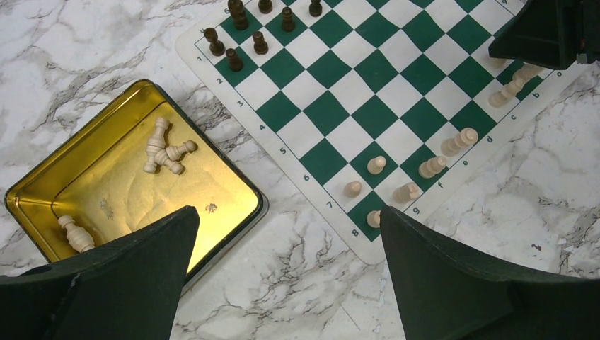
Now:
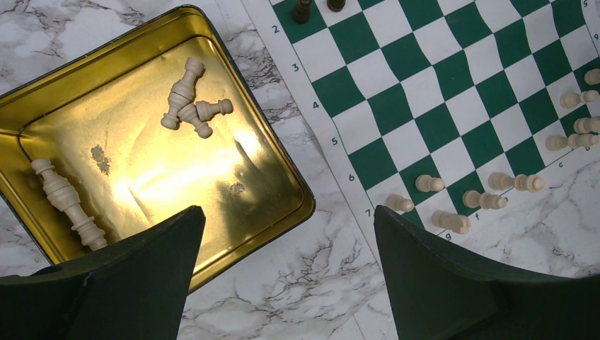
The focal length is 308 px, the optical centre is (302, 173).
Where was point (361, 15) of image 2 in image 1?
[284, 50]
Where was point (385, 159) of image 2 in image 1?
[334, 154]
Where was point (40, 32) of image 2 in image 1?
[62, 131]
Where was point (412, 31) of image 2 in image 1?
[330, 48]
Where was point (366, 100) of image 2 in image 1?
[302, 111]
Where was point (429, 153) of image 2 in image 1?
[373, 139]
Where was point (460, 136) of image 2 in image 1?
[399, 118]
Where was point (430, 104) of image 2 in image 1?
[362, 99]
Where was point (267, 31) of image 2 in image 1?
[214, 84]
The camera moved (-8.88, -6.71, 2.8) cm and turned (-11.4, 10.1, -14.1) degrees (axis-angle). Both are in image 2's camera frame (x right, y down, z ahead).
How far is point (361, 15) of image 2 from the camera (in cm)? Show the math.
Match in image 1: (284, 50)
Lens distortion: small
Without the rotation = (284, 50) rotated by (11.4, -10.1, 14.1) degrees = (267, -39)
Disparity in x = 267 - 361 = -94 px
Pixels from centre = 267 - 302 = -35 px
Depth = (focal length · move right - pixels from centre · move ahead) / disparity = (308 · (-8.88) - (-35) · 2.8) / (-94) = (-2735.04 - (-98)) / (-94) = -2637.04 / (-94) = 28.1 cm
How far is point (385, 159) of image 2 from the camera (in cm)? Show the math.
Match in image 1: (334, 154)
Lens distortion: small
Without the rotation = (334, 154) rotated by (11.4, -10.1, 14.1) degrees = (292, 94)
Disparity in x = 292 - 385 = -93 px
Pixels from centre = 292 - 302 = -10 px
Depth = (focal length · move right - pixels from centre · move ahead) / disparity = (308 · (-8.88) - (-10) · 2.8) / (-93) = (-2735.04 - (-28)) / (-93) = -2707.04 / (-93) = 29.1 cm
